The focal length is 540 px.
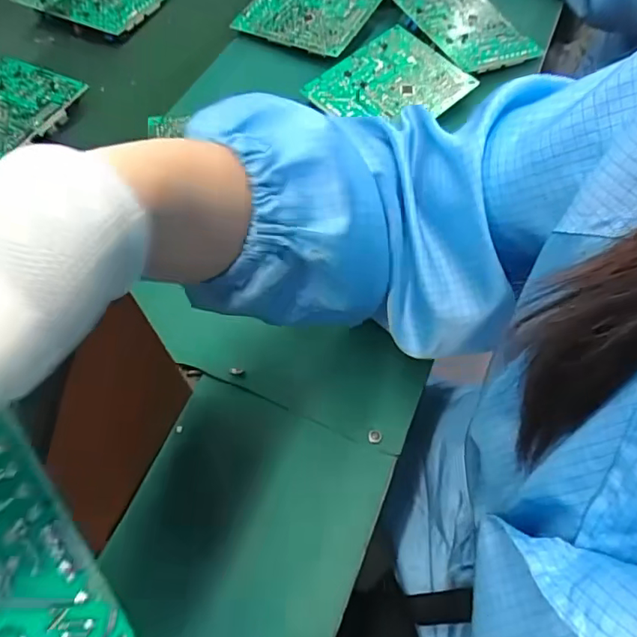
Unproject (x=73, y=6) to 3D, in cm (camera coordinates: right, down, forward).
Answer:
(-28.5, -36.5, 62.8)

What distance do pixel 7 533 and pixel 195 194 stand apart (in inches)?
4.87

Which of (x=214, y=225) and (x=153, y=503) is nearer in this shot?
(x=214, y=225)

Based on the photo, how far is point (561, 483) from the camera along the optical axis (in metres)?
0.238

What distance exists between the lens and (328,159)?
24.2 cm

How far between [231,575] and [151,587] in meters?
0.047

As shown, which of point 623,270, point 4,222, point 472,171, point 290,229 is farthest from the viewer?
point 472,171

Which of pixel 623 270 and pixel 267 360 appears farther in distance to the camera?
pixel 267 360

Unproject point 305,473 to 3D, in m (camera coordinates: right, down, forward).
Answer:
(-0.008, 0.103, 0.372)

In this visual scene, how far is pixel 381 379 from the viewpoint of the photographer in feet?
1.289

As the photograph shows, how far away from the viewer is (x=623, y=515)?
209 millimetres

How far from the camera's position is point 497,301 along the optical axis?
0.978ft

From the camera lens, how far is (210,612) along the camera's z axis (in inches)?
13.41

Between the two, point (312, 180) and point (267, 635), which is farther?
point (267, 635)

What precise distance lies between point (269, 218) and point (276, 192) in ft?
0.040

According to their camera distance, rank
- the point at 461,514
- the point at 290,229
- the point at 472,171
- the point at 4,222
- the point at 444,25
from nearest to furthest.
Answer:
the point at 4,222, the point at 290,229, the point at 472,171, the point at 461,514, the point at 444,25

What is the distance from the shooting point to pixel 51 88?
1.822 feet

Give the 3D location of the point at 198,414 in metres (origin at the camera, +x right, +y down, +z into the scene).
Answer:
(-0.084, 0.067, 0.393)

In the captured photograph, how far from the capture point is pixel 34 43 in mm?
650

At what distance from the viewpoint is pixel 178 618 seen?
1.108 feet

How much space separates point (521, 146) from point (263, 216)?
0.132 meters

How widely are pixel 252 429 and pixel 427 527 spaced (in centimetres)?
23.9

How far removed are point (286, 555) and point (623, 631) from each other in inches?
8.52
